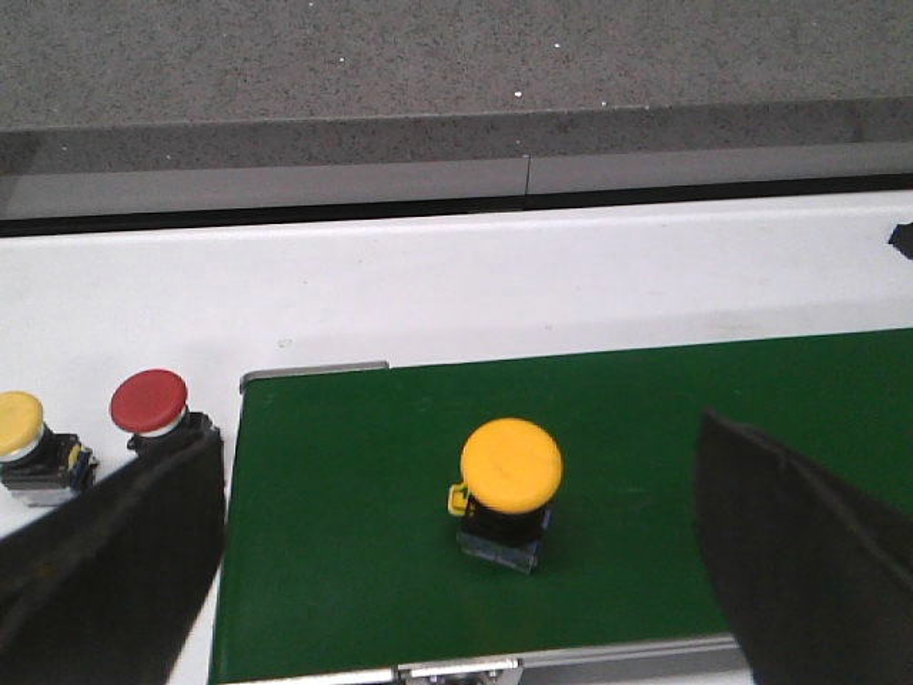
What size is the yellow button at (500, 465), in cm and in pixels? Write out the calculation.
Physical span ≈ 3.8 cm
Opposite edges: (461, 465), (561, 465)
Span in pixels = 561 − 461 = 100 px
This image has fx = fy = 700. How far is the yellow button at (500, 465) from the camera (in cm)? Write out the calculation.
Distance from the camera = focal length × physical span / span in pixels = 700 × 3.8 / 100 = 26.6 cm
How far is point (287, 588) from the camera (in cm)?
30.7
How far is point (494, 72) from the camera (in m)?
0.503
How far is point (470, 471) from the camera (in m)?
0.270
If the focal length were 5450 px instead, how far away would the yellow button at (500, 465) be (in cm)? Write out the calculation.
Distance from the camera = focal length × physical span / span in pixels = 5450 × 3.8 / 100 = 207.1 cm
